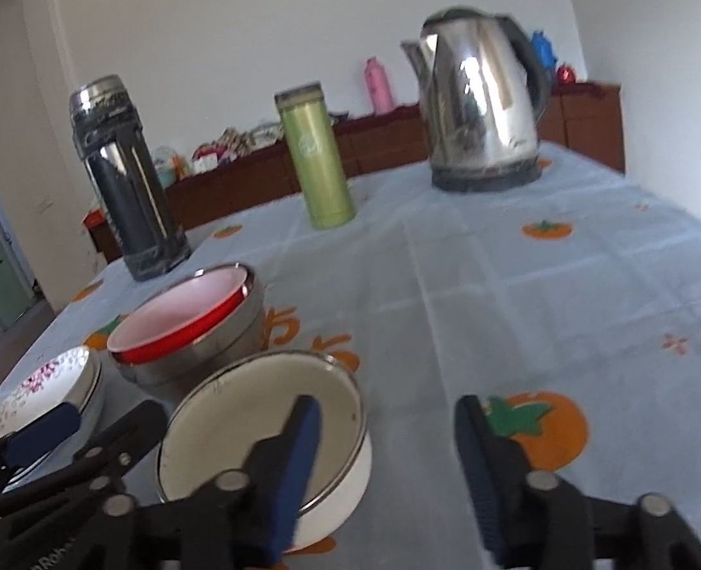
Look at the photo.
The depth of the spot at pixel (123,561) is 5 cm.
Of the spot at pixel (445,447) and the spot at pixel (522,140), the one with the larger depth is the spot at pixel (522,140).
Of the spot at pixel (299,483) and the spot at pixel (302,561), the shallower in depth is the spot at pixel (299,483).
